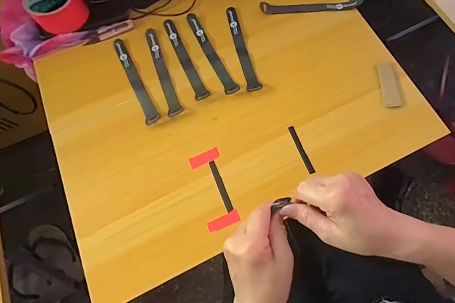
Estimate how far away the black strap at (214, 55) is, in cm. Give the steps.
Edges: (187, 15), (234, 93)
Actual span ≈ 16.6 cm
Span in the image = sqrt((234 - 187)^2 + (93 - 15)^2) = 91 px
Focal length ≈ 290 px
Distance from the camera = focal length * actual span / span in the image = 290 * 16.6 / 91 = 52.9 cm
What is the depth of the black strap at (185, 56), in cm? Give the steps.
Edges: (165, 20), (204, 98)
Actual span ≈ 16.1 cm
Span in the image = sqrt((204 - 165)^2 + (98 - 20)^2) = 87 px
Distance from the camera = focal length * actual span / span in the image = 290 * 16.1 / 87 = 53.7 cm
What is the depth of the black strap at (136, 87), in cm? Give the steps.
Edges: (119, 39), (154, 122)
Actual span ≈ 16.1 cm
Span in the image = sqrt((154 - 119)^2 + (122 - 39)^2) = 90 px
Distance from the camera = focal length * actual span / span in the image = 290 * 16.1 / 90 = 51.9 cm
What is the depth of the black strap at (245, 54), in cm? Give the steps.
Edges: (228, 7), (256, 91)
Actual span ≈ 16.1 cm
Span in the image = sqrt((256 - 228)^2 + (91 - 7)^2) = 89 px
Distance from the camera = focal length * actual span / span in the image = 290 * 16.1 / 89 = 52.5 cm
